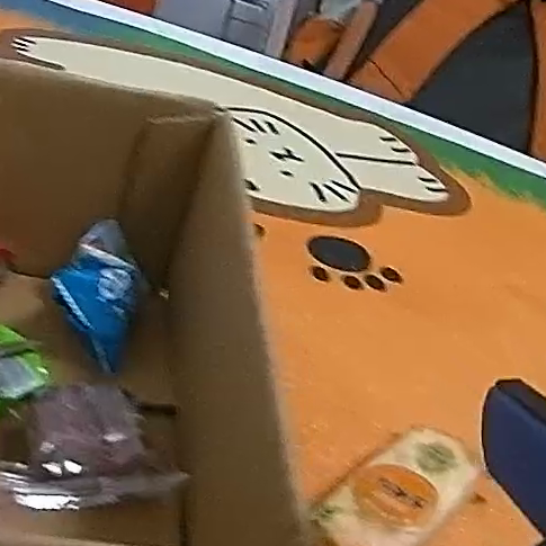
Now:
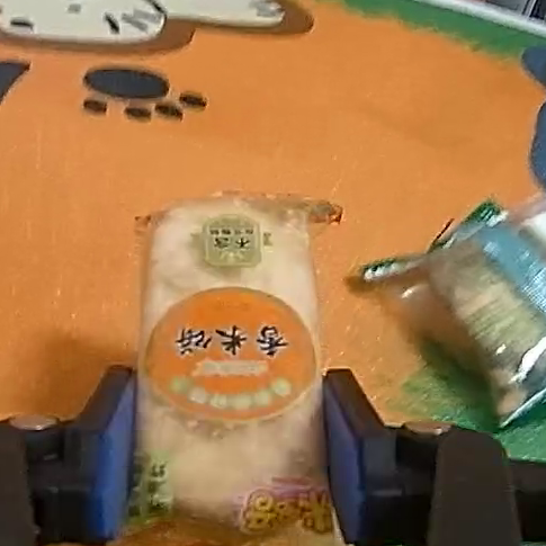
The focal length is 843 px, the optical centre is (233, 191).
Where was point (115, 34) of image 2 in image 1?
[322, 202]
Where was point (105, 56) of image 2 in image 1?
[319, 225]
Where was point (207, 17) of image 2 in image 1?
[390, 190]
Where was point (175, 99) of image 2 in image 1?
[377, 272]
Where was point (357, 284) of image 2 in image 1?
hidden
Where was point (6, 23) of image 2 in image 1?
hidden
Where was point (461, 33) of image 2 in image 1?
out of view
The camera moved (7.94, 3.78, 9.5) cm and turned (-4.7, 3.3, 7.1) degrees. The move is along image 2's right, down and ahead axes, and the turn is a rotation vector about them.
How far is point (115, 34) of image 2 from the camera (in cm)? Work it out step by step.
In image 1: (322, 202)
Lens distortion: small
With the camera's turn undone = (322, 202) rotated by (4.7, -3.3, -7.1) degrees = (270, 125)
Disparity in x = 270 - 115 = 155 px
Pixels from centre = 270 - 233 = 37 px
Depth = (focal length * move right - pixels from centre * move ahead) / disparity = (843 * 7.94 - 37 * 9.5) / 155 = (6693.42 - 351.5) / 155 = 6341.92 / 155 = 40.9 cm
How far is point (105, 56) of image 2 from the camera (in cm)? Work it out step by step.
In image 1: (319, 225)
Lens distortion: small
With the camera's turn undone = (319, 225) rotated by (4.7, -3.3, -7.1) degrees = (270, 148)
Disparity in x = 270 - 105 = 165 px
Pixels from centre = 270 - 233 = 37 px
Depth = (focal length * move right - pixels from centre * move ahead) / disparity = (843 * 7.94 - 37 * 9.5) / 165 = (6693.42 - 351.5) / 165 = 6341.92 / 165 = 38.4 cm
